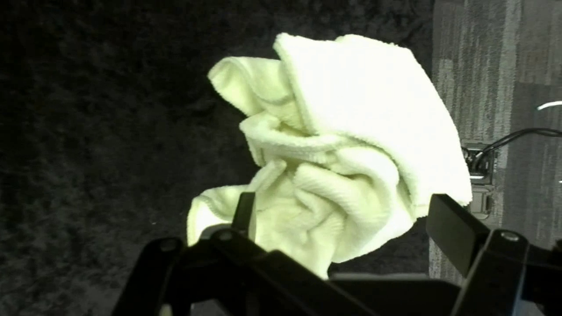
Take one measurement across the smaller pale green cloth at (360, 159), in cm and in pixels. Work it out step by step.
Real size ≈ 14.5 cm
Edge pixels: (247, 143), (469, 176)
Apparent size = √((469 - 247)² + (176 - 143)²) = 224 px
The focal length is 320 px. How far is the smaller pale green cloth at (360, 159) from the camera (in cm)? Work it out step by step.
Depth = focal length × real size / apparent size = 320 × 14.5 / 224 = 20.7 cm
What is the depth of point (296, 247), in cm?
20.4
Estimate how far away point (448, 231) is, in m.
0.14
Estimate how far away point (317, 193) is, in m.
0.19
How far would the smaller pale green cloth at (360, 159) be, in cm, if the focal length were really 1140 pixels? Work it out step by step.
Depth = focal length × real size / apparent size = 1140 × 14.5 / 224 = 73.8 cm
